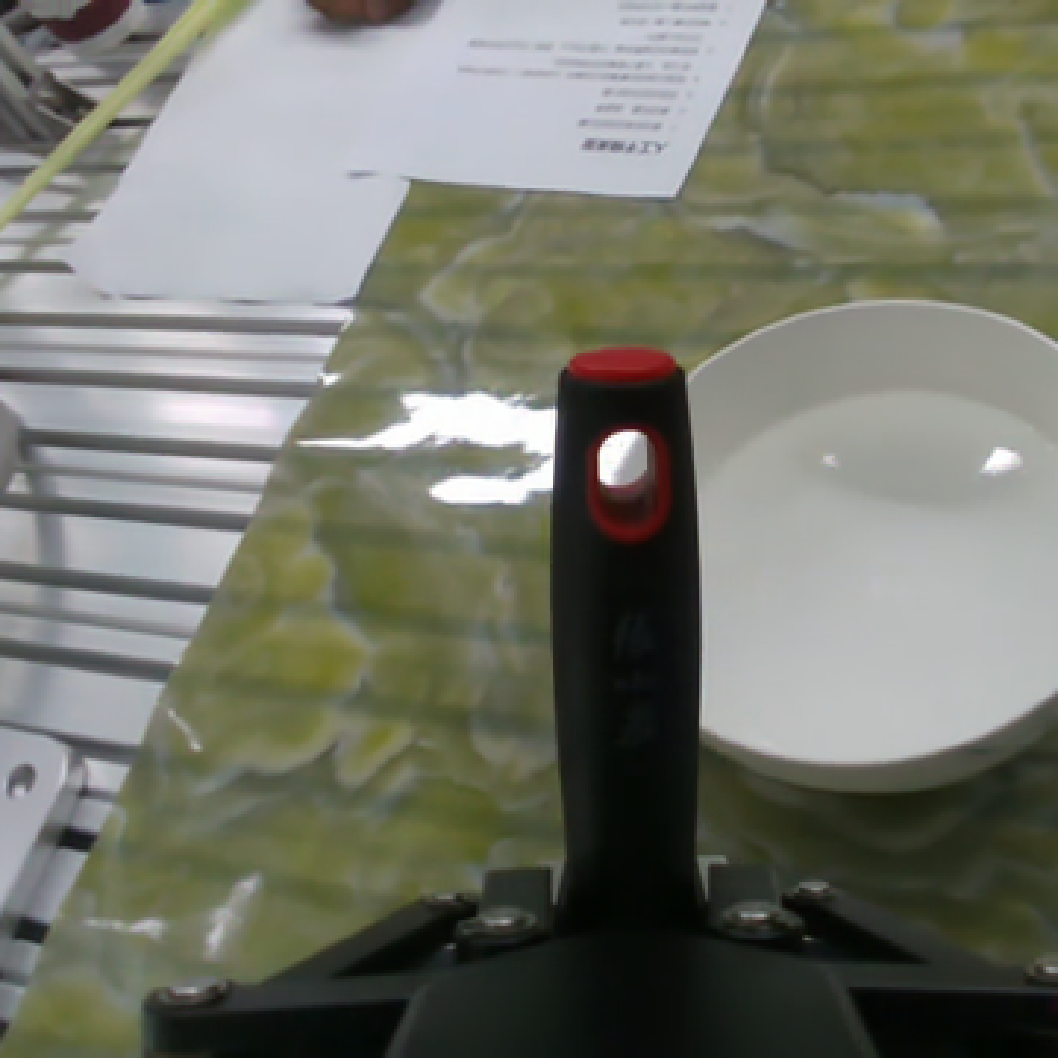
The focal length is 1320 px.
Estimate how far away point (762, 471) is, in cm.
52.1
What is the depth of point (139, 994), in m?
0.528
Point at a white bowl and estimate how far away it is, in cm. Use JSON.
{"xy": [924, 486], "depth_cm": 50.8}
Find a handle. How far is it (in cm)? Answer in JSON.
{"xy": [624, 527], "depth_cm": 16.6}
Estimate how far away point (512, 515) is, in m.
0.597
